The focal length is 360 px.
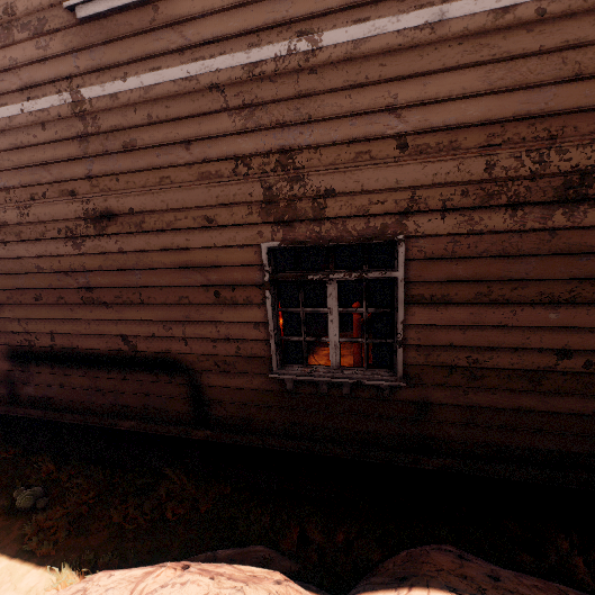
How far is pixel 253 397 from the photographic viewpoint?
14.1 ft

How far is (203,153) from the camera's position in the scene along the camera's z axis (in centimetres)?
374

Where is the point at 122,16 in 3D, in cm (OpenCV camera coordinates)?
(-172, -273, 363)

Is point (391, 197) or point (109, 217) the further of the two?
point (109, 217)

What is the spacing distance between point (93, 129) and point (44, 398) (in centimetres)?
403

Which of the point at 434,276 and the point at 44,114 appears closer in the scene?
the point at 434,276

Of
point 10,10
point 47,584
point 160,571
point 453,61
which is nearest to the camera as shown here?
point 160,571

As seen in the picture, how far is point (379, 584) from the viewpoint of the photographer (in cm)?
279

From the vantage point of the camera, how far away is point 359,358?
207 inches

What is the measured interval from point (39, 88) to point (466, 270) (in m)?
4.91

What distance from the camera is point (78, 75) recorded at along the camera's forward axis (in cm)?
390

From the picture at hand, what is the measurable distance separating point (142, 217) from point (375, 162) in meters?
2.60

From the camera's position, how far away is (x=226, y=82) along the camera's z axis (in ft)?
11.5

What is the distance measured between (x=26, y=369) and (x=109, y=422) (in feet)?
5.34

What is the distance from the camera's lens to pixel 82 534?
13.8 feet

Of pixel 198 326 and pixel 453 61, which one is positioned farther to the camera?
pixel 198 326

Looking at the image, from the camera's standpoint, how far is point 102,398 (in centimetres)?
499

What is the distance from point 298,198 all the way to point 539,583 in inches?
151

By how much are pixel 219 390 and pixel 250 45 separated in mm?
3631

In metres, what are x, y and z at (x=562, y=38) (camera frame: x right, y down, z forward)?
(1.93, -1.87, 2.83)

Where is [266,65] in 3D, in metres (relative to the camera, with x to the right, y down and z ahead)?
(-0.29, -2.08, 3.39)

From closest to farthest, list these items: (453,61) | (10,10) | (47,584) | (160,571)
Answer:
1. (160,571)
2. (453,61)
3. (47,584)
4. (10,10)

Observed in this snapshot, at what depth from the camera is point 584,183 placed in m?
2.99
